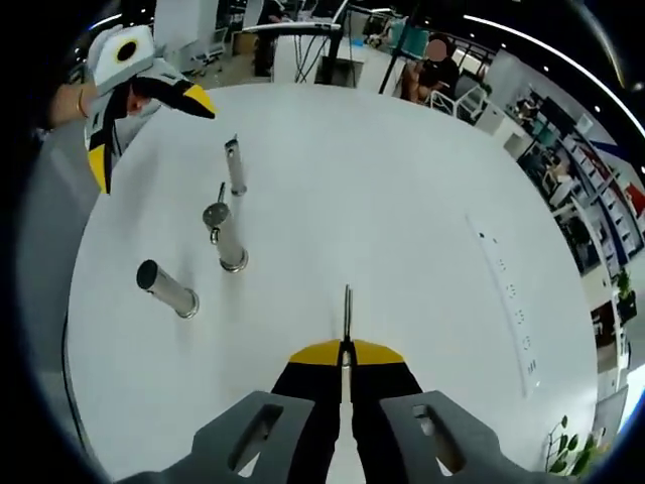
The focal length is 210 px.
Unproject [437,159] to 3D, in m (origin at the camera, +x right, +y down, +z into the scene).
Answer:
(0.193, -0.164, 0.350)

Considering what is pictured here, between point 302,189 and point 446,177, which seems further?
point 446,177

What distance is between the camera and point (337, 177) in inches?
10.04

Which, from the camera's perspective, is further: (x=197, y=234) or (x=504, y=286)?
(x=504, y=286)

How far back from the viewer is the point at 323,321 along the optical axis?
6.61 inches

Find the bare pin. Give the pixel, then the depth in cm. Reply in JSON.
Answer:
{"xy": [167, 288], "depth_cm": 10.4}

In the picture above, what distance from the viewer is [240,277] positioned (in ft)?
0.56

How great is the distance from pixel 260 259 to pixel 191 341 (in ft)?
0.32

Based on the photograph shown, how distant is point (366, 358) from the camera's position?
8.7cm

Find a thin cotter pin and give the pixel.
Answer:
(347, 312)

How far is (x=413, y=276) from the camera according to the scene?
0.21 m

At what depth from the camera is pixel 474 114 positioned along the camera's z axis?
2379mm

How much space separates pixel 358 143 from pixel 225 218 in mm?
259

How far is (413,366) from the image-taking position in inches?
6.34

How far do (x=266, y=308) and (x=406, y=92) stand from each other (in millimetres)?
2277

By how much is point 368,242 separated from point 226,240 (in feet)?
0.45

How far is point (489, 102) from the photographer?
2100 millimetres

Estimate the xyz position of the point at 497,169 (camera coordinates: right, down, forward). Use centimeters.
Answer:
(45.0, -21.4, 44.3)

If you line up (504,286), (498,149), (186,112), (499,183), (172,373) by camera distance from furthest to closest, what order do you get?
(498,149)
(499,183)
(504,286)
(186,112)
(172,373)
